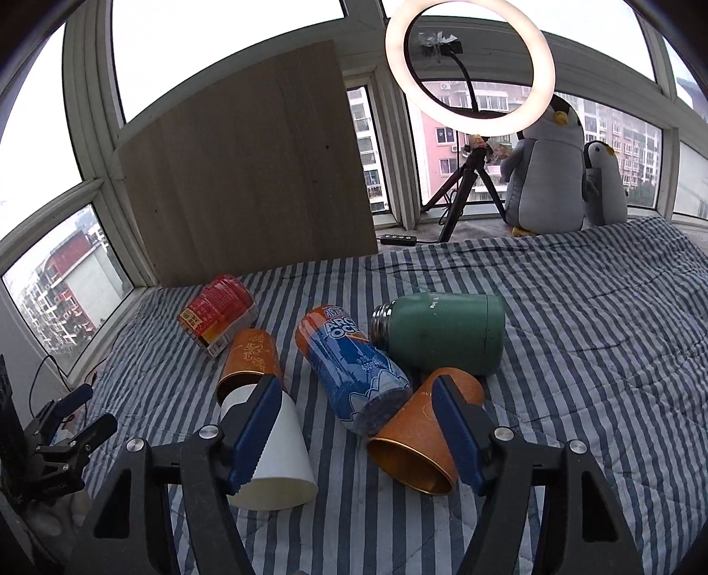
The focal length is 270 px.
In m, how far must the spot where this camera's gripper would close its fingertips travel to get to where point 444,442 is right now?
0.076

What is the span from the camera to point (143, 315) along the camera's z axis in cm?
49.5

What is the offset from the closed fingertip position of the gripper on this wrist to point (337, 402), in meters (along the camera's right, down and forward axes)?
(-0.015, 0.040, 0.077)

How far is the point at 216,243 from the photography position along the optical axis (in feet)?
1.659

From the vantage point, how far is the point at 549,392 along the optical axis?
0.206 metres

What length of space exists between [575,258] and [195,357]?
2.046 ft

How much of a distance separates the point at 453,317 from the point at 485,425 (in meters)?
0.155

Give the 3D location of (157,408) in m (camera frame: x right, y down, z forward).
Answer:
(-0.275, 0.141, 0.286)

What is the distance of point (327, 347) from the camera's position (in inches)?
9.43

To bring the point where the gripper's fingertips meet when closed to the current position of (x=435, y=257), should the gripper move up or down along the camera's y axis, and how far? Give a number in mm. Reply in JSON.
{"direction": "up", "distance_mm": 115}

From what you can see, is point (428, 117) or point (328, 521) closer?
point (328, 521)

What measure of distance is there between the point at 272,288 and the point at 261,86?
0.367 meters

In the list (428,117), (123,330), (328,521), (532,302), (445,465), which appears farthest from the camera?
(123,330)

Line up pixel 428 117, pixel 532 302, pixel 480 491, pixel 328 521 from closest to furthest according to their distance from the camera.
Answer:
pixel 480 491 → pixel 328 521 → pixel 532 302 → pixel 428 117

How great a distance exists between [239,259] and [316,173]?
0.239 meters

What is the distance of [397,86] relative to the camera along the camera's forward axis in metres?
0.367

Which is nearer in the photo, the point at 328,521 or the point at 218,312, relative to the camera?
the point at 328,521

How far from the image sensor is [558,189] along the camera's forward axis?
1.204 ft

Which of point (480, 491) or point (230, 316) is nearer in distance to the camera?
point (480, 491)

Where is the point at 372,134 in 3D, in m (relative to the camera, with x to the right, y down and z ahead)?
(0.033, -0.341, 0.462)

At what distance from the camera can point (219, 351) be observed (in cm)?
33.4

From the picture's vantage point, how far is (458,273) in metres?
0.379

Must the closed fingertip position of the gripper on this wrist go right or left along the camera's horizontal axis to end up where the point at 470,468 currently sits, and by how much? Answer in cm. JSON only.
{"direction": "right", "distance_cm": 3.3}

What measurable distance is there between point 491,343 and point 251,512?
0.257m

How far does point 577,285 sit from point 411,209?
347 mm

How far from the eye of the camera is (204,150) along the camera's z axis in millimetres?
400

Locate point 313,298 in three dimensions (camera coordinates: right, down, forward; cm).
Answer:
(-6.2, -1.2, 40.4)
